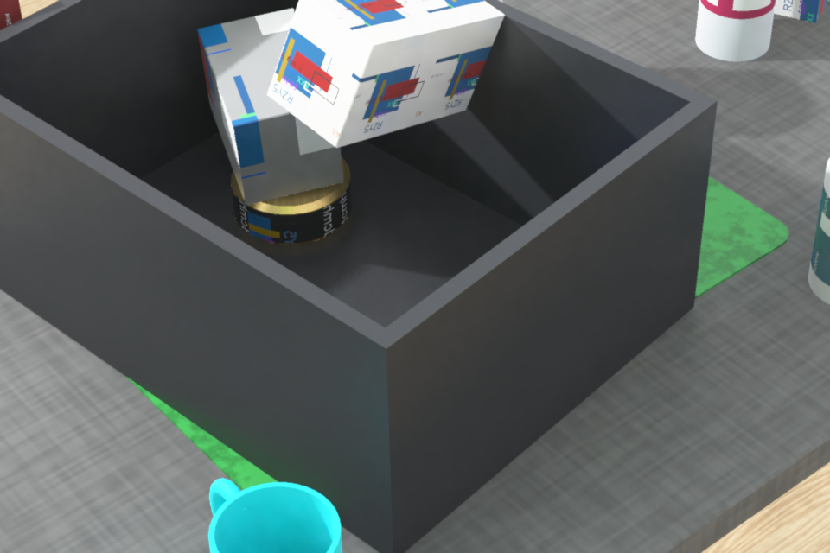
The z-distance from the camera to the box @ 381,63 is 111.4 cm.
The camera depth at the mug @ 271,519 is 102.3 cm.
The point at 213,86 has a depth from the camera of 128.5 cm.
The distance between the lens and the point at 105,117 is 128.7 cm.
The distance between the camera and the point at 787,473 comes out to 112.6 cm.
The camera sees the point at 527,491 at a depth of 110.8 cm.
From the camera's viewpoint, the closer of the point at 497,70 and the point at 528,289 is the point at 528,289.
Measured in 3D, the distance from the mug @ 271,519 to the box @ 381,63 is 28.9 cm.
